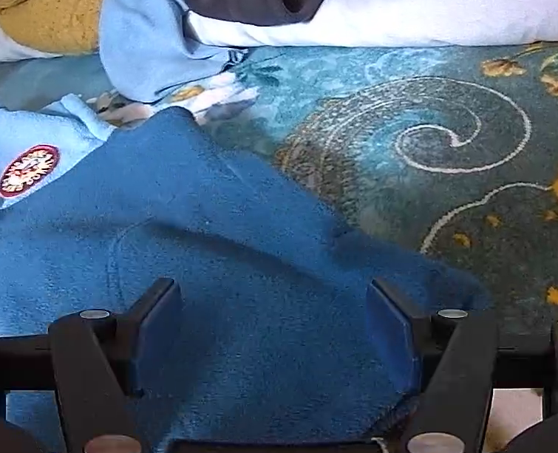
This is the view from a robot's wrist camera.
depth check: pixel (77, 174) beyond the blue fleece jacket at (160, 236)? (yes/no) yes
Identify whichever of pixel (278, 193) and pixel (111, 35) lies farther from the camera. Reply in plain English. Of pixel (278, 193) and pixel (111, 35), the one sitting further away is pixel (111, 35).
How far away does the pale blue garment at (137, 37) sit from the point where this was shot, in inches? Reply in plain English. The pale blue garment at (137, 37) sits 19.4 inches from the camera.
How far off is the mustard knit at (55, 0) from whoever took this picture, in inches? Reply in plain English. The mustard knit at (55, 0) appears at a camera distance of 21.6 inches.
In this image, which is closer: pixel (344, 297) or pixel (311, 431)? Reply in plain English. Depth-wise, of pixel (344, 297) and pixel (311, 431), the nearer is pixel (311, 431).
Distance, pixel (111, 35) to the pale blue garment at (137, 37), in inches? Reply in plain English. Measured point to point, pixel (111, 35) and the pale blue garment at (137, 37) are 1.2 inches apart.
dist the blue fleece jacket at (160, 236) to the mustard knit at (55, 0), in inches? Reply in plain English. distance from the blue fleece jacket at (160, 236) to the mustard knit at (55, 0) is roughly 16.7 inches
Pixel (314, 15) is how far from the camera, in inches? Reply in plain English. The range from the camera to pixel (314, 15) is 16.4 inches.
